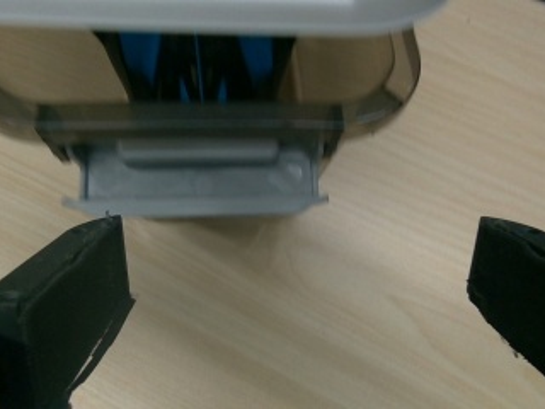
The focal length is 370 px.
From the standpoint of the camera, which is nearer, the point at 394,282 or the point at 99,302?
the point at 99,302

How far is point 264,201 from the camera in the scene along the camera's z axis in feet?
0.42

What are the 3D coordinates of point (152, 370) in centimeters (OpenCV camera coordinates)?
(-6.6, 9.2, 20.1)

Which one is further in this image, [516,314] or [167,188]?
[167,188]

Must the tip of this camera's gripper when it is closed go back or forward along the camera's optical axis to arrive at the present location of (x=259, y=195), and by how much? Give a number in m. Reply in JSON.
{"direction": "forward", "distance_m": 0.020}

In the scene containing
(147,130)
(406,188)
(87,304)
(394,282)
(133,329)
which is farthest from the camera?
(406,188)

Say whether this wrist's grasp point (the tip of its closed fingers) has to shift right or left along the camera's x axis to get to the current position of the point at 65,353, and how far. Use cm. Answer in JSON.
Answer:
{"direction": "left", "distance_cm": 4.4}

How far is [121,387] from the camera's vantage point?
197mm

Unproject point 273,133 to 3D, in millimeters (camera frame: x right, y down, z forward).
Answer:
(0, -23, 123)

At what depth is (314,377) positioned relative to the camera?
0.21 metres

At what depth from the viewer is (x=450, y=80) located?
11.68 inches

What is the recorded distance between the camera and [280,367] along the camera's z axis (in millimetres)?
208

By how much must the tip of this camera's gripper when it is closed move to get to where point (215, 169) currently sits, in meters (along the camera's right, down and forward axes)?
(-0.027, -0.021, 0.023)

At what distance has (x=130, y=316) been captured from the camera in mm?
211

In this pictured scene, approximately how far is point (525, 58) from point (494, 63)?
0.105ft

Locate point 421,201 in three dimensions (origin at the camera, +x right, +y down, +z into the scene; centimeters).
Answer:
(10.0, -0.2, 24.9)

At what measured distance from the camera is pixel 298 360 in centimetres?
21.0

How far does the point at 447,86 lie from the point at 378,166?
3.83 inches

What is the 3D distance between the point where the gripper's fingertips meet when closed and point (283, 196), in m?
0.02

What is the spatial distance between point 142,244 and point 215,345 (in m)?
0.08

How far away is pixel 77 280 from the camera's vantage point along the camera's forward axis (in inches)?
2.65

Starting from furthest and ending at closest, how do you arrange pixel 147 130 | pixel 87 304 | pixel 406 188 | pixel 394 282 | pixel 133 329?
pixel 406 188
pixel 394 282
pixel 133 329
pixel 147 130
pixel 87 304

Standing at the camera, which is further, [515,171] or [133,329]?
[515,171]

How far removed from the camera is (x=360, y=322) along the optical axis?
0.22m

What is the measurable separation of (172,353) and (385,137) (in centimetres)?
20.3

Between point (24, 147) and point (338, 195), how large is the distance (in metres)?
0.22

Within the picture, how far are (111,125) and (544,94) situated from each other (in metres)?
0.34
